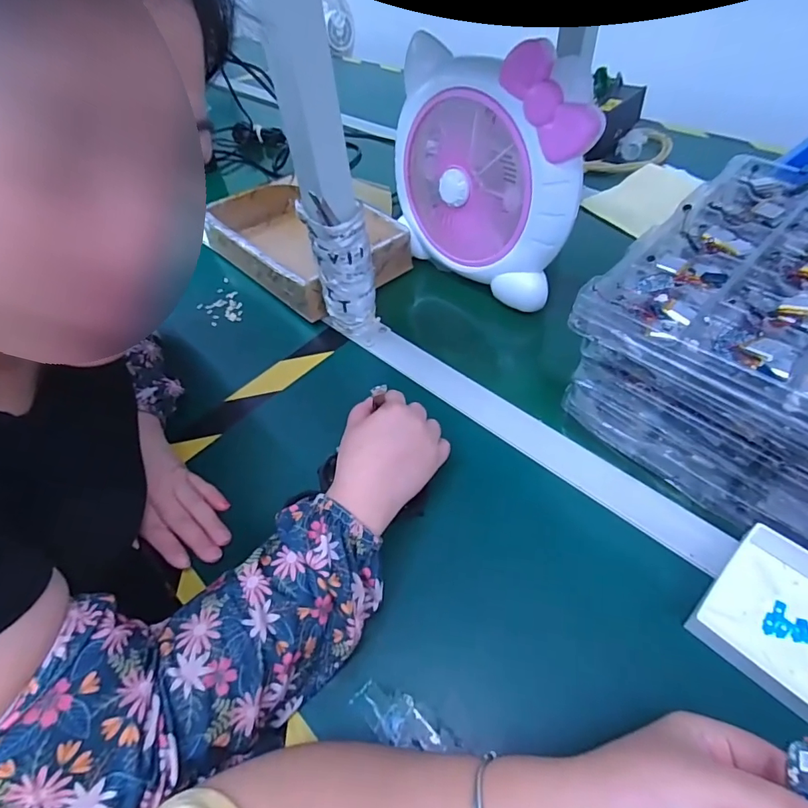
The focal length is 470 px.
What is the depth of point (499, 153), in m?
0.506
